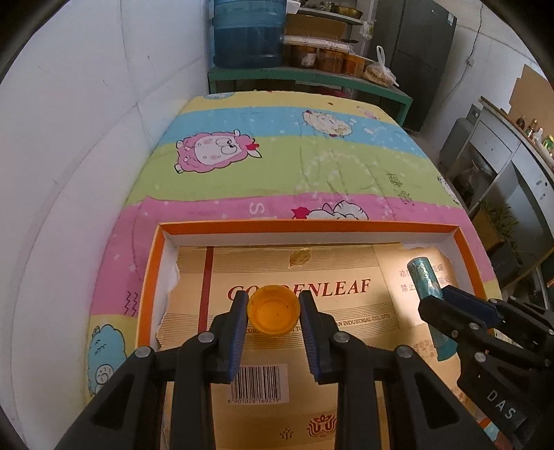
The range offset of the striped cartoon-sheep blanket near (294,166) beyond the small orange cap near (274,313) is 5.2 inches.
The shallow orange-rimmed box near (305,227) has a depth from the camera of 6.4 inches.
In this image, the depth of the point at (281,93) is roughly 16.3 inches.
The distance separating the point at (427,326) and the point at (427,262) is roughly 2.4 inches.
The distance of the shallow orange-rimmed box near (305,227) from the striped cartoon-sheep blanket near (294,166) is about 4.6 inches.
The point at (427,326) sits 5.5 inches from the camera.
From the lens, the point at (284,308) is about 4.6 inches away.
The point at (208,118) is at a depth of 12.7 inches.
